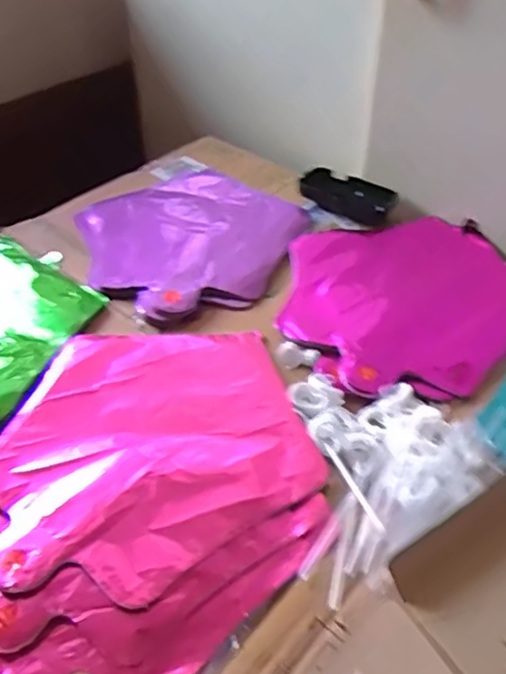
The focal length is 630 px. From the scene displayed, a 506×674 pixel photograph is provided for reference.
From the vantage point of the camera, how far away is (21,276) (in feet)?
2.053

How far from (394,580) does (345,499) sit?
0.061 meters

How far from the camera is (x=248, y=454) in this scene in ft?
1.525

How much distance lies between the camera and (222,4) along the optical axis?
1.023 m

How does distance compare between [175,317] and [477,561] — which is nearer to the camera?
[477,561]

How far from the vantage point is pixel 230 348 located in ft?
1.819

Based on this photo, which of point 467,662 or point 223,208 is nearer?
point 467,662

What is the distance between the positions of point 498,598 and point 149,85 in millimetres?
1056

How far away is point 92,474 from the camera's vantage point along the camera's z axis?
0.449m

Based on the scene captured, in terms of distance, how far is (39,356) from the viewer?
0.544m

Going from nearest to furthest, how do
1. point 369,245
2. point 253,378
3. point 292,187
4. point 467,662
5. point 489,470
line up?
point 467,662
point 489,470
point 253,378
point 369,245
point 292,187

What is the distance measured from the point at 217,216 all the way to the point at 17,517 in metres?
0.398

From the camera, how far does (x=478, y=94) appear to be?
62.8 cm

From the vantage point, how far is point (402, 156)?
2.327 feet

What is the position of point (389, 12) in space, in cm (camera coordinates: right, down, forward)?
(13.9, -33.0, 63.2)

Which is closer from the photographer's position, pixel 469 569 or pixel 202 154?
pixel 469 569

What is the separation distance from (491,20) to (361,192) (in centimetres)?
22.6

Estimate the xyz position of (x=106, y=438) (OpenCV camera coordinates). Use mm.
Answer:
(-110, 76, 479)

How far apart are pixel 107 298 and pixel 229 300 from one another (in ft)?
0.388

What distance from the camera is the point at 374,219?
0.720 m

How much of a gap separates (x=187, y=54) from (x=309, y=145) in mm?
321

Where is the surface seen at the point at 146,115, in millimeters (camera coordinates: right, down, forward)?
(-212, -440, 1236)

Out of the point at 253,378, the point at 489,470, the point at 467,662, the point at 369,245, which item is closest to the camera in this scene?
the point at 467,662
